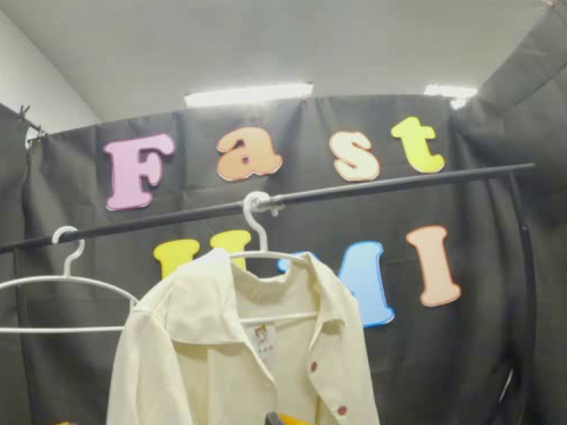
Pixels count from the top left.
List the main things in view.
A garment on a hanger, another hanger, a dark rail, colorful cutout letters, a dark backdrop and ceiling lights.
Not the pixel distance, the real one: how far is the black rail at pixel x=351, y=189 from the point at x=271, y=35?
244.4 cm.
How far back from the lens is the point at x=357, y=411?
50.3 cm.
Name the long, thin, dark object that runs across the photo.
A clothes rail
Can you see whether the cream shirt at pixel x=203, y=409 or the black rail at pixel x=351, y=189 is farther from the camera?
The black rail.
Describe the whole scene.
A cream, collared garment hangs on a white hanger from a dark rail, with an empty white hanger to its left. Behind them, large colorful letters are fixed to a dark sheet, with the top row spelling "Fast". Bright lights shine from the pale ceiling above.
